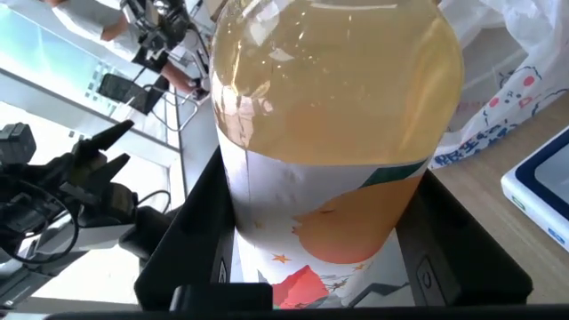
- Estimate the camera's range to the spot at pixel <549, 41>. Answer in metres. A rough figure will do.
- 0.33 metres
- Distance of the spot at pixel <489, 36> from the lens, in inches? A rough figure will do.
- 16 inches
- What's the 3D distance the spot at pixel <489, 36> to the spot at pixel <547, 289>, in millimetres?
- 332 millimetres
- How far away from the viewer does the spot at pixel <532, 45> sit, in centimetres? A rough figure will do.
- 35 centimetres
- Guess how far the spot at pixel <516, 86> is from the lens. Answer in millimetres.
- 321 millimetres
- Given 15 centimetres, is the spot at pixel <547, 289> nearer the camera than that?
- no
